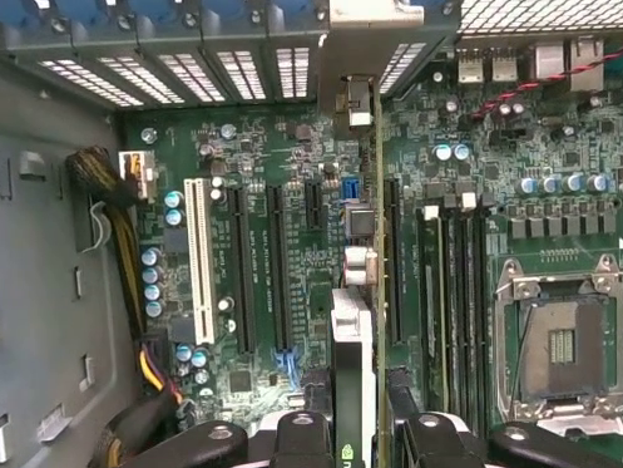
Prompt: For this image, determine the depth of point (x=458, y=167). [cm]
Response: Approximately 26.9 cm.

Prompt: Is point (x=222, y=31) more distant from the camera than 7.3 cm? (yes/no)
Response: Yes.

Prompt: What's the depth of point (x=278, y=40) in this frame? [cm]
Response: Approximately 16.2 cm.

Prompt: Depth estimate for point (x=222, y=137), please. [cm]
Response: Approximately 26.6 cm.

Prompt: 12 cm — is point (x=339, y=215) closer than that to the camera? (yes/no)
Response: No.

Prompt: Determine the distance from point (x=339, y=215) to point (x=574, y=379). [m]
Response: Approximately 0.165 m.

